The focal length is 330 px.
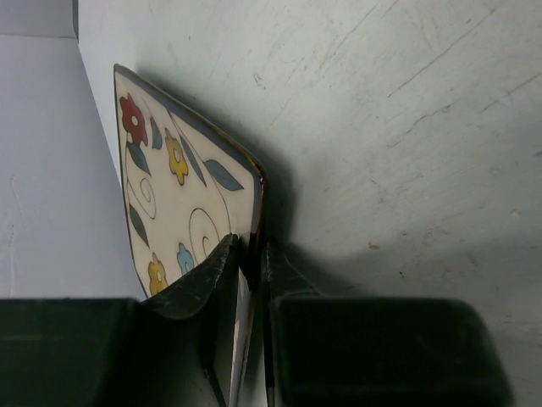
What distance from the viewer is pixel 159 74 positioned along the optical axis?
0.224m

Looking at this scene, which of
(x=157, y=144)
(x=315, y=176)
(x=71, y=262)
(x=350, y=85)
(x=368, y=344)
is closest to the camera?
(x=368, y=344)

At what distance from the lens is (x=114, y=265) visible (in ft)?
1.409

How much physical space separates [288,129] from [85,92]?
0.477m

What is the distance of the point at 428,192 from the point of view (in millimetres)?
86

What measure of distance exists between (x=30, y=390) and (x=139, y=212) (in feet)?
0.899

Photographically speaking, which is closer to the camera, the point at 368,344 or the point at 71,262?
the point at 368,344

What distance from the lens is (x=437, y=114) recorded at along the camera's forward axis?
8.0 cm

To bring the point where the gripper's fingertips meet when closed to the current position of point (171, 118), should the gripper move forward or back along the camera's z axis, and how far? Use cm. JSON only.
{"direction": "forward", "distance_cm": 3.3}

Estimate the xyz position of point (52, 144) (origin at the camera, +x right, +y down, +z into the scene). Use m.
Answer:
(-0.286, -0.084, 0.445)

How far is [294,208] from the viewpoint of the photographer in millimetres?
134

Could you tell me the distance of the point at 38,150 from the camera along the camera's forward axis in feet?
1.425

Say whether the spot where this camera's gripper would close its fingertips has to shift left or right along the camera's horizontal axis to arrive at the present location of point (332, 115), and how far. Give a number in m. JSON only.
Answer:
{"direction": "right", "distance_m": 0.027}

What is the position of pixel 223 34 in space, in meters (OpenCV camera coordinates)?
(-0.019, -0.078, 0.149)

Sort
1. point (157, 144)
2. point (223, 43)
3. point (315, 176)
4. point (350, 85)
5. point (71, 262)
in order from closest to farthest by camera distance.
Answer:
point (350, 85), point (315, 176), point (223, 43), point (157, 144), point (71, 262)

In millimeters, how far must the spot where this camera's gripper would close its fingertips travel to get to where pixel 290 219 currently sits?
24

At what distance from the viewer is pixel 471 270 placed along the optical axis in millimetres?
81

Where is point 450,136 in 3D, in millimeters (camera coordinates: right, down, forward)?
(44, -17, 78)

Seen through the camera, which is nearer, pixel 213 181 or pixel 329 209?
pixel 329 209

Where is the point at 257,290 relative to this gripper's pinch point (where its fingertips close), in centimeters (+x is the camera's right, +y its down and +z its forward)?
(0.2, 2.2, 0.3)

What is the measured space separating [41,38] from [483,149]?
0.611 m

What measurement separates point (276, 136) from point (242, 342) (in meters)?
0.098

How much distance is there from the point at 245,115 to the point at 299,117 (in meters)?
0.037

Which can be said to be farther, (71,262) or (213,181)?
(71,262)

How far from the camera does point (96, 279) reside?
0.414 meters

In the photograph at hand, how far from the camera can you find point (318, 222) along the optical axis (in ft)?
0.404
